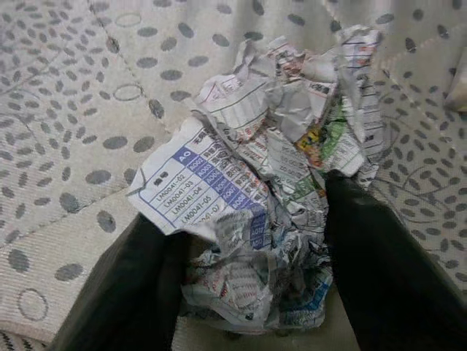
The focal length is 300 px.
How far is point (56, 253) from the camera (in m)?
0.094
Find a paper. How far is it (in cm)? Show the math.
Pixel: (290, 116)
Endpoints: (202, 319), (299, 52)
Size in pixels = √((299 − 202)² + (319 − 52)²) = 284 px
Real size ≈ 8.7 cm
Distance = focal length × real size / size in pixels = 300 × 8.7 / 284 = 9.2 cm
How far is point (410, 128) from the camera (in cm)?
12.2
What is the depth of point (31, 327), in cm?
8.6
